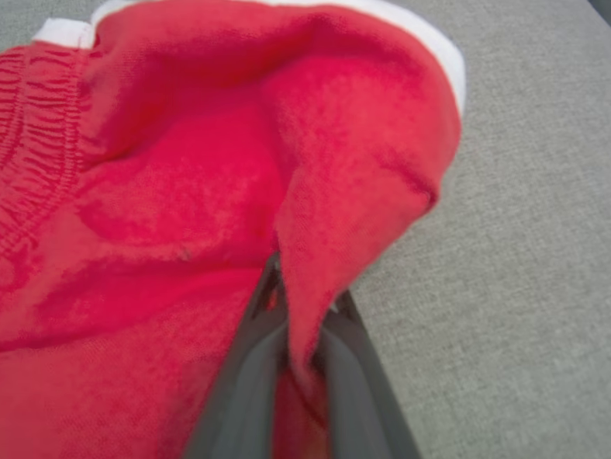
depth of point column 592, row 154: 142mm
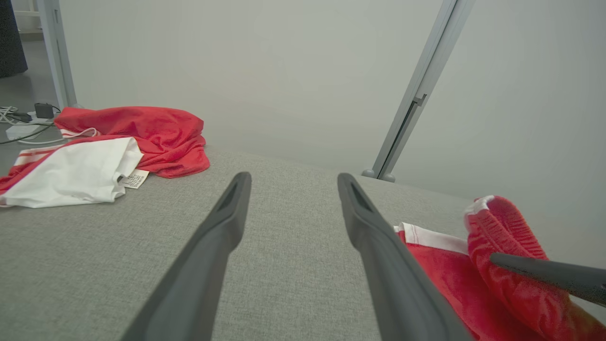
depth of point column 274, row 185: 349mm
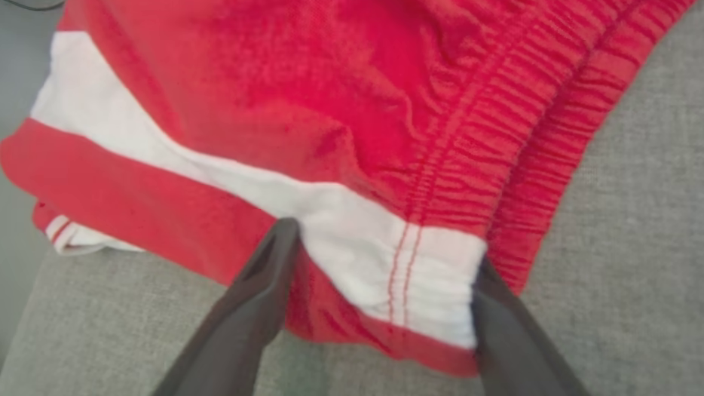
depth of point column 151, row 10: 120mm
